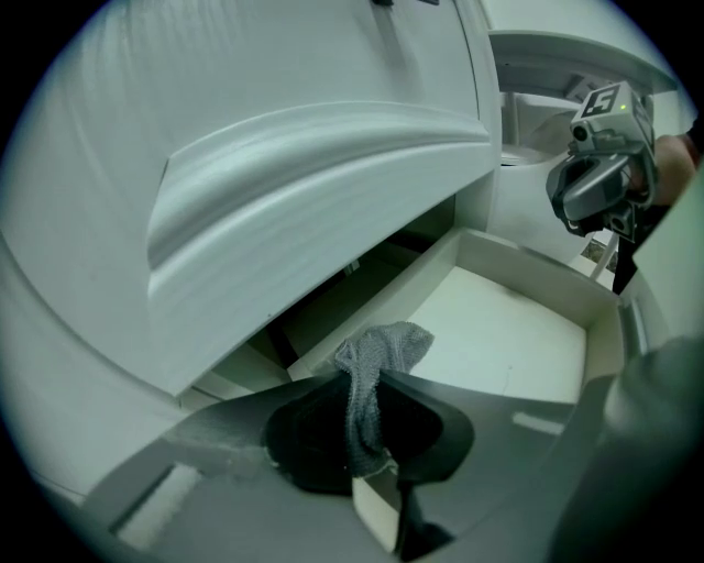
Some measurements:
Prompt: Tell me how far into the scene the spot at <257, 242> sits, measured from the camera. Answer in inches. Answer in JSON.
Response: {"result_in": 1.4}

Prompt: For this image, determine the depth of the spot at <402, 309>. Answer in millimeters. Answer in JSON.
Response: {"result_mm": 173}

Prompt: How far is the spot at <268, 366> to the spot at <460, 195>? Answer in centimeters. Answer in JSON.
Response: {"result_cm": 28.2}

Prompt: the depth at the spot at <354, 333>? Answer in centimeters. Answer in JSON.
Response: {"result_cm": 13.1}

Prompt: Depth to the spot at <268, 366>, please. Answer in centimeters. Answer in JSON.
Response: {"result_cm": 9.7}

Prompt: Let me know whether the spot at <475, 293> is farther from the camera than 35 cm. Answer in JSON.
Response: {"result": false}

